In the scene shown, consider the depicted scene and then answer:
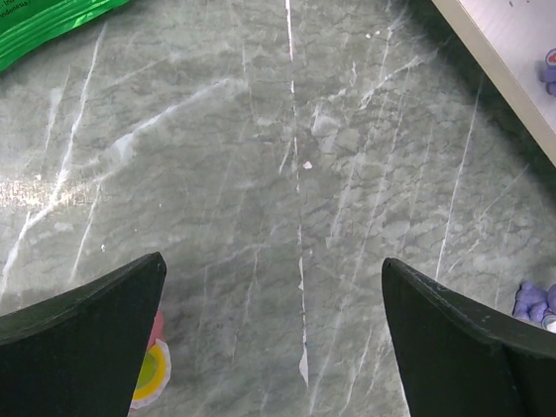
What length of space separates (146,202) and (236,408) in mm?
142

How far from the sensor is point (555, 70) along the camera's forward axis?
27.3 centimetres

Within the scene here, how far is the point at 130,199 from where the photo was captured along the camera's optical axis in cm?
23.0

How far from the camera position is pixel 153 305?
13.9 centimetres

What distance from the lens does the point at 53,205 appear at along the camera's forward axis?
0.702ft

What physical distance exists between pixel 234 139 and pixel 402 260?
6.33 inches

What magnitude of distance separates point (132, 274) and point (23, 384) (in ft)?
0.17

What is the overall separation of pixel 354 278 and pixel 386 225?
50mm

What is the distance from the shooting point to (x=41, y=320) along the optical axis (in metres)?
0.08

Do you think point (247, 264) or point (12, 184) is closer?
point (12, 184)

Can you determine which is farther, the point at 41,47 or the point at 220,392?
the point at 220,392

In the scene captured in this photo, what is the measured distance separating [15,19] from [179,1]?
0.321ft

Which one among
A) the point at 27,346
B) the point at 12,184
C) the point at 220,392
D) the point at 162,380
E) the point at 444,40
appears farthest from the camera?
the point at 444,40

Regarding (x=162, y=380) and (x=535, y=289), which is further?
(x=535, y=289)

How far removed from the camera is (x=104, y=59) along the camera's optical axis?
0.23 meters

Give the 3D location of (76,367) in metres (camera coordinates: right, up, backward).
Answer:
(-0.047, -0.037, -0.090)

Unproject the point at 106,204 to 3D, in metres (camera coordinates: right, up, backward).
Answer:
(-0.099, 0.002, -0.225)

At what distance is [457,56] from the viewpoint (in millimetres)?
345

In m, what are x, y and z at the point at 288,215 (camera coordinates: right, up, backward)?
(0.008, -0.005, -0.269)

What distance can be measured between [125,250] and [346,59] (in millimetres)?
210

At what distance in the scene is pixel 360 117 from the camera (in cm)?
29.8

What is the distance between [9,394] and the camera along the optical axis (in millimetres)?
68

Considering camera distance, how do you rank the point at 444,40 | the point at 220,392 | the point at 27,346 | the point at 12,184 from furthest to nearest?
the point at 444,40 > the point at 220,392 > the point at 12,184 > the point at 27,346
